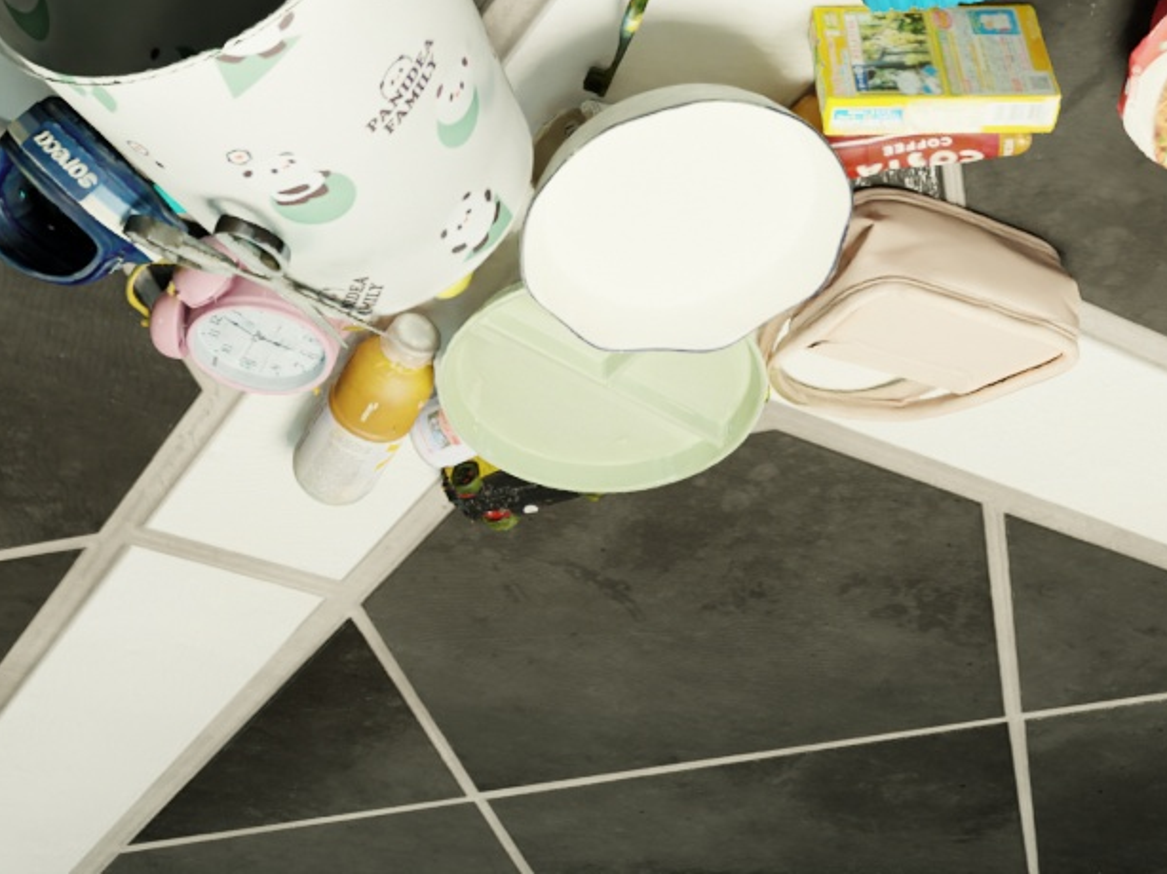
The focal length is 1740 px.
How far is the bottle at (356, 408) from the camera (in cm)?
128.6
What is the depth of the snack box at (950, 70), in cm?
105.6
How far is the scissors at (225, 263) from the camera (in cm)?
94.8
